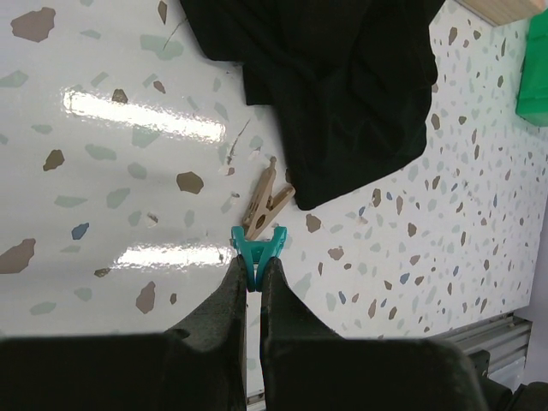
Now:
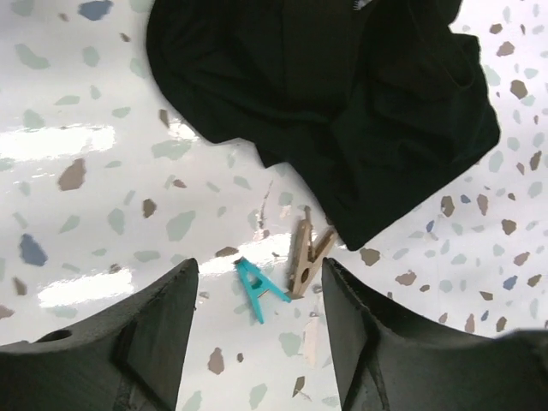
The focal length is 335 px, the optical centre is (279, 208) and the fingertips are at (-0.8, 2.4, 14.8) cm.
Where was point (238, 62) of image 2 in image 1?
out of view
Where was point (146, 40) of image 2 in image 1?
out of view
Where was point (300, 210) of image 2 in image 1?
[267, 158]
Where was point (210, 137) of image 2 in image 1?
[207, 50]
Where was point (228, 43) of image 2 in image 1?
out of view
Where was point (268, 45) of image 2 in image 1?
out of view
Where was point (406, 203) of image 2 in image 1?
[350, 183]
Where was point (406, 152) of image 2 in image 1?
[365, 134]
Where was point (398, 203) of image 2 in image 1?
[346, 180]
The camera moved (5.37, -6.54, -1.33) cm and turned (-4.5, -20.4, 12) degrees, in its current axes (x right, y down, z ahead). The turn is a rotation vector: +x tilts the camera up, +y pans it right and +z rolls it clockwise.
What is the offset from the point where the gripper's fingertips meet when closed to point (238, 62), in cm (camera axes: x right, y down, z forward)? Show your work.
Match in image 1: out of view, so can't triangulate
Depth ≈ 20.2 cm
Right of the camera = (x - centre x) × depth / focal length = (238 - 279) × 20.2 / 335 = -2.5 cm
Down from the camera = (y - centre y) × depth / focal length = (62 - 208) × 20.2 / 335 = -8.8 cm
From the fingertips = (right, down, depth) - fingertips = (-2.5, -8.8, 20.2) - (-0.8, 2.4, 14.8) = (-1.7, -11.2, 5.4) cm
Between the fingers? no
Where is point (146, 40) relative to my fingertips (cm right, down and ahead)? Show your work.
Match in image 1: out of view, so can't triangulate
Depth ≈ 20.3 cm
Right of the camera = (x - centre x) × depth / focal length = (146 - 279) × 20.3 / 335 = -8.1 cm
Down from the camera = (y - centre y) × depth / focal length = (40 - 208) × 20.3 / 335 = -10.2 cm
From the fingertips = (right, down, depth) - fingertips = (-8.1, -10.2, 20.3) - (-0.8, 2.4, 14.8) = (-7.3, -12.6, 5.5) cm
Between the fingers? no
